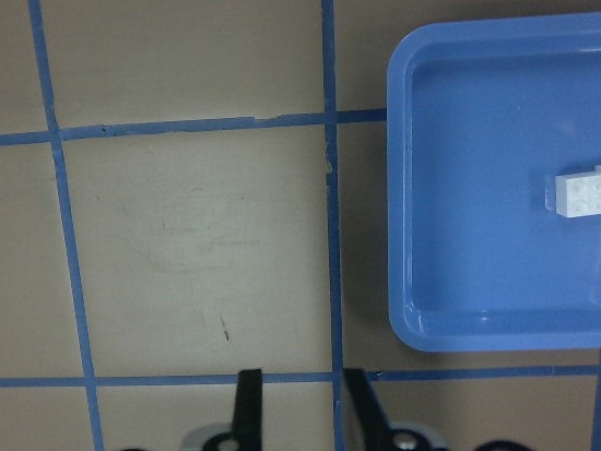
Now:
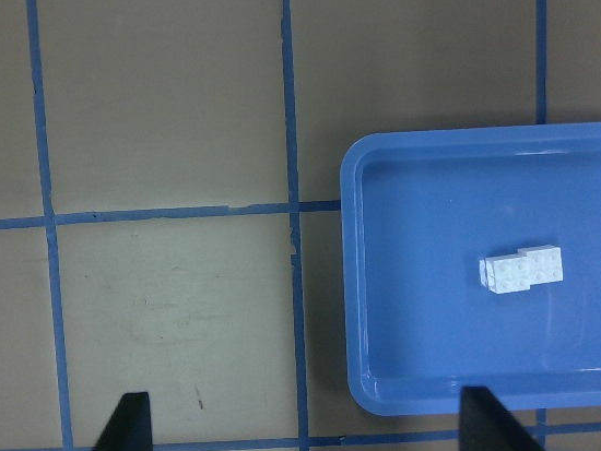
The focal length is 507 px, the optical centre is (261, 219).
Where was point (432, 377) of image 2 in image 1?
[483, 310]
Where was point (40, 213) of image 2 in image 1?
[44, 127]
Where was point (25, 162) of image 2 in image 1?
[23, 68]
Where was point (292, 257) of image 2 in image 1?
[327, 176]
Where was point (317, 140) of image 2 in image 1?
[359, 36]
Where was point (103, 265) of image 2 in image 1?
[116, 186]
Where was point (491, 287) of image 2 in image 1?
[559, 210]
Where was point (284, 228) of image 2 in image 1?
[319, 143]
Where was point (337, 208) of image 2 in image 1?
[381, 117]
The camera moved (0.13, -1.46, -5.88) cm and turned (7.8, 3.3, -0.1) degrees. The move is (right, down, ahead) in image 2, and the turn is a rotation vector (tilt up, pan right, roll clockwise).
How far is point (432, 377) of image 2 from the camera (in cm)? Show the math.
Match in image 1: (483, 310)
Lens distortion: small
With the camera's turn undone = (483, 310) rotated by (-7.8, -3.3, 0.1) degrees = (456, 381)
Disparity in x = 456 - 432 = 24 px
Pixels from centre = 456 - 261 = 195 px
Depth = (focal length × move right - pixels from centre × move ahead) / disparity = (507 × 0.13 - 195 × (-5.88)) / 24 = (65.91 - (-1146.6)) / 24 = 1212.51 / 24 = 50.5 cm
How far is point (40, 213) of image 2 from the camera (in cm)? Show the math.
Match in image 1: (44, 127)
Lens distortion: small
With the camera's turn undone = (44, 127) rotated by (-7.8, -3.3, 0.1) degrees = (12, 195)
Disparity in x = 12 - 40 = -28 px
Pixels from centre = 12 - 261 = -249 px
Depth = (focal length × move right - pixels from centre × move ahead) / disparity = (507 × 0.13 - (-249) × (-5.88)) / (-28) = (65.91 - 1464.12) / (-28) = -1398.21 / (-28) = 49.9 cm
